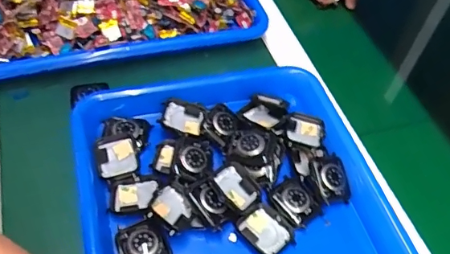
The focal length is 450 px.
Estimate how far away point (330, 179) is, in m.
0.406
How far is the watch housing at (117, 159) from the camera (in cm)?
41.3
